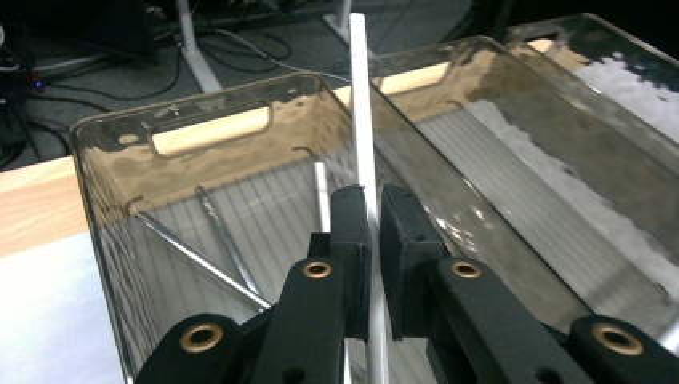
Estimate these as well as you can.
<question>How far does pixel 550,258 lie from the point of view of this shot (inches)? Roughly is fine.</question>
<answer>Its depth is about 11 inches.</answer>
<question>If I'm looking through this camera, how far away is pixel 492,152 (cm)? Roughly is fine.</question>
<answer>Approximately 34 centimetres.</answer>
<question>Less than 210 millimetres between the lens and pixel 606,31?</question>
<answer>no</answer>
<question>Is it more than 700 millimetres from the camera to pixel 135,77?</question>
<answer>yes</answer>
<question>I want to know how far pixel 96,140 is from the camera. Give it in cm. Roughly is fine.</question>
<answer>Approximately 21 centimetres.</answer>
